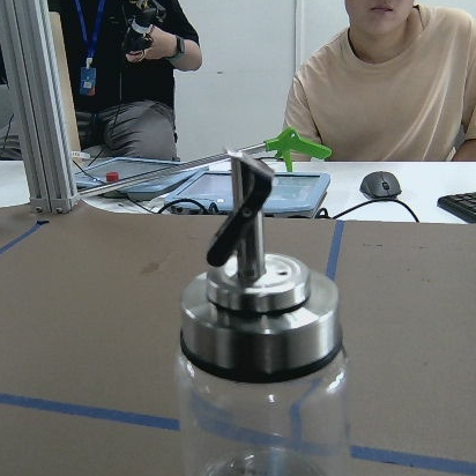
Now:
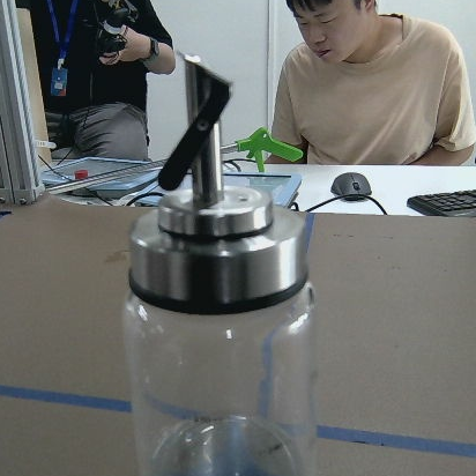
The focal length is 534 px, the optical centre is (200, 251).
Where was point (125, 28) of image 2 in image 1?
[152, 27]
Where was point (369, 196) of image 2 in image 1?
[398, 198]
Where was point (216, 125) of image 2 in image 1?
[258, 211]
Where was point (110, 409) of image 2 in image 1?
[151, 426]
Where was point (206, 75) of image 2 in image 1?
[250, 170]
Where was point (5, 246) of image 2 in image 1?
[44, 257]
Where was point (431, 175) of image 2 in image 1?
[462, 171]
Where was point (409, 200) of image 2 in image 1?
[439, 200]
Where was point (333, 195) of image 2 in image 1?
[362, 196]
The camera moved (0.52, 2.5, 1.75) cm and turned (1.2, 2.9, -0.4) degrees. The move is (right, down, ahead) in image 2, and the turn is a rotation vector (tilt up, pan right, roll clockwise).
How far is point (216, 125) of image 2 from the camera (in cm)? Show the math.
Match in image 1: (258, 211)
Lens distortion: small
With the camera's turn undone = (258, 211) rotated by (-1.2, -2.9, 0.4) degrees = (231, 223)
Parallax in y = 223 - 125 = 98 px
Pixels from centre = 223 - 251 = -28 px
Depth = (focal length * move down - pixels from centre * move ahead) / parallax = (534 * 2.5 - (-28) * 1.75) / 98 = (1335 - (-49)) / 98 = 1384 / 98 = 14.1 cm
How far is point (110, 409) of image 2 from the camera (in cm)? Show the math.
Match in image 1: (151, 426)
Lens distortion: small
With the camera's turn undone = (151, 426) rotated by (-1.2, -2.9, 0.4) degrees = (122, 439)
Parallax in y = 439 - 409 = 30 px
Pixels from centre = 439 - 251 = 188 px
Depth = (focal length * move down - pixels from centre * move ahead) / parallax = (534 * 2.5 - 188 * 1.75) / 30 = (1335 - 329) / 30 = 1006 / 30 = 33.5 cm
